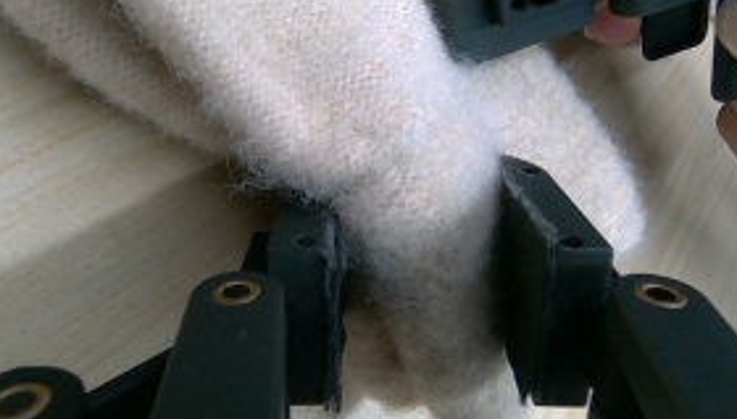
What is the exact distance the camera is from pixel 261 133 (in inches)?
2.95

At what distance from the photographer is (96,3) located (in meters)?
0.077

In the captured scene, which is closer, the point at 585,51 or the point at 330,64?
the point at 330,64

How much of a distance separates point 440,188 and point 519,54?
1.81 inches

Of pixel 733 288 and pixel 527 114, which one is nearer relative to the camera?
pixel 527 114

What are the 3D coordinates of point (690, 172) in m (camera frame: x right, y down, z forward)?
(0.126, -0.015, 0.223)

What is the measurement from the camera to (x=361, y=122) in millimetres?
76

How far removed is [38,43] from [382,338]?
0.074m

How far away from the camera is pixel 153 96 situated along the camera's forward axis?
0.092m

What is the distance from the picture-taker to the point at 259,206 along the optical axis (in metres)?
0.093

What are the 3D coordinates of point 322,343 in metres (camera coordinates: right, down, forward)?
(-0.006, 0.018, 0.077)

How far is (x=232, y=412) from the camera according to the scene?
0.171 feet

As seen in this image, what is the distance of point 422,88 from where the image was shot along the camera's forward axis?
0.081m

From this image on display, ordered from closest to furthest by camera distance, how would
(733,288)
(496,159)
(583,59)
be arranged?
1. (496,159)
2. (583,59)
3. (733,288)

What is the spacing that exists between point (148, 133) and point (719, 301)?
0.692 ft

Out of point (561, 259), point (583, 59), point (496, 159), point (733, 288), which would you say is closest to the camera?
point (561, 259)

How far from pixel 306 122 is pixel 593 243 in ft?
0.133

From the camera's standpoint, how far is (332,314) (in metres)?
0.077

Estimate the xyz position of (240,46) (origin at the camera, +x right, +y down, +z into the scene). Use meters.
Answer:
(-0.016, -0.020, 0.070)

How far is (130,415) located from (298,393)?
0.075 ft

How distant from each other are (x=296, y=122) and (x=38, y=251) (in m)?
0.044

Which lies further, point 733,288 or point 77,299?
point 733,288

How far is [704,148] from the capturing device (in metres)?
0.236
